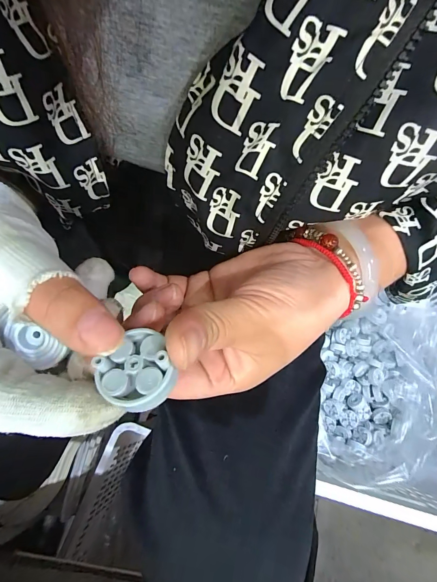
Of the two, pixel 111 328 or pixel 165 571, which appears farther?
pixel 165 571

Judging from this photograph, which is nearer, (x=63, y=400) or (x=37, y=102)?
(x=63, y=400)

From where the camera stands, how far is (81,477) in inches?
26.33

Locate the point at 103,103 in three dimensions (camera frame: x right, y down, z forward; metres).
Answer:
(-0.059, -0.097, 0.161)

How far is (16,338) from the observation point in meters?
0.13

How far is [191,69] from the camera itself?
0.15 metres

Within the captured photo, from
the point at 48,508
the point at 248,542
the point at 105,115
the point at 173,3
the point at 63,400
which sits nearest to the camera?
the point at 63,400

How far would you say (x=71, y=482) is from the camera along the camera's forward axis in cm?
64.8

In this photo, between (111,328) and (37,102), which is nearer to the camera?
(111,328)

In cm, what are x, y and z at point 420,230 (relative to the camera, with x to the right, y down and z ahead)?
(12.8, -3.8, 19.7)

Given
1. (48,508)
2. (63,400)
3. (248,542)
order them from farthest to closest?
(48,508) > (248,542) > (63,400)

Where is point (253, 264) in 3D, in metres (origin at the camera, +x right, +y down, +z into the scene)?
(0.020, -0.015, 0.180)

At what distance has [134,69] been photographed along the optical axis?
150 mm

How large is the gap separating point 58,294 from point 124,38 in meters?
0.12

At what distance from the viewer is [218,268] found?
19.3cm

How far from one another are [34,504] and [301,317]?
0.70 meters

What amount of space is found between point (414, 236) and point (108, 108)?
195 mm

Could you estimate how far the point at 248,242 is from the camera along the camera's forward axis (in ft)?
0.61

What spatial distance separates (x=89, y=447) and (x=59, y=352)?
0.66 metres

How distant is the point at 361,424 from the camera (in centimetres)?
53.7

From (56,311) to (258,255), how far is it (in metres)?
0.11

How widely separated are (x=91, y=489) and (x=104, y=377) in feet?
2.47

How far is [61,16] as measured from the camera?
137 millimetres
